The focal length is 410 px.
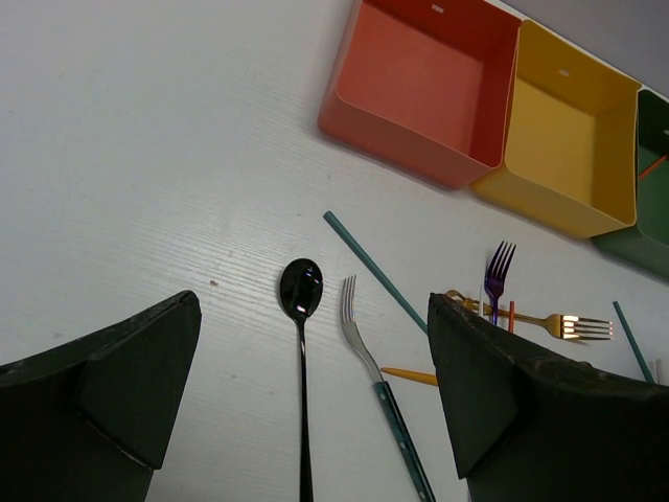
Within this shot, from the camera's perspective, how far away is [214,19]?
1.345ft

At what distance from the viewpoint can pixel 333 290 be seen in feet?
1.26

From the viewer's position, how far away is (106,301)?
1.052ft

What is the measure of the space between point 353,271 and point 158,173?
197mm

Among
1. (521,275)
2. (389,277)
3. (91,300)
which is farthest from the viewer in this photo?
(521,275)

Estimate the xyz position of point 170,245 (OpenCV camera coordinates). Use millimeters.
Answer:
(-131, -8, 346)

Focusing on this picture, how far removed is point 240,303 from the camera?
0.35m

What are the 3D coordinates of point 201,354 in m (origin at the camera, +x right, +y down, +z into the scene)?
(-0.102, 0.081, 0.334)

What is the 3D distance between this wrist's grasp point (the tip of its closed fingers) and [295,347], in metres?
0.22

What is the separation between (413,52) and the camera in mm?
484

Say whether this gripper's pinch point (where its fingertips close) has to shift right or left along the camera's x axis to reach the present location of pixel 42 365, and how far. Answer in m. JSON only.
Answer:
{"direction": "left", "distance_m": 0.051}

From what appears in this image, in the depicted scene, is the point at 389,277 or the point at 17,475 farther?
the point at 389,277

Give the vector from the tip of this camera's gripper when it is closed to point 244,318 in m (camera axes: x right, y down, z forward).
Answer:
(-0.065, 0.038, 0.202)

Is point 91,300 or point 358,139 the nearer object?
point 91,300

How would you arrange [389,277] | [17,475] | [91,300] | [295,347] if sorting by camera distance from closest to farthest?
[17,475]
[91,300]
[295,347]
[389,277]

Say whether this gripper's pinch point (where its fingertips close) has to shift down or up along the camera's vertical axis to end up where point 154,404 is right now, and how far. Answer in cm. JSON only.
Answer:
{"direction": "down", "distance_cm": 2.4}

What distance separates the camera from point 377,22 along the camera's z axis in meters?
0.48

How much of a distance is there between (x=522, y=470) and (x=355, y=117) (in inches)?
13.71

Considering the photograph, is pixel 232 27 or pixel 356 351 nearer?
pixel 356 351

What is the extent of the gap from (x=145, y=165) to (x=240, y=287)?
0.13 metres

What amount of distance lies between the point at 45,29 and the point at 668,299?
2.472ft

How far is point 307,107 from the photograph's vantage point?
1.379ft

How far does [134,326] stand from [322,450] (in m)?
0.29

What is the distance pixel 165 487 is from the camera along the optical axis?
30.5cm

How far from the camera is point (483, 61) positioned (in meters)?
0.51

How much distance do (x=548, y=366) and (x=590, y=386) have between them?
1.4 cm

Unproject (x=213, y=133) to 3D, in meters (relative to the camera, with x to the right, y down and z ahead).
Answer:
(-0.105, -0.113, 0.382)
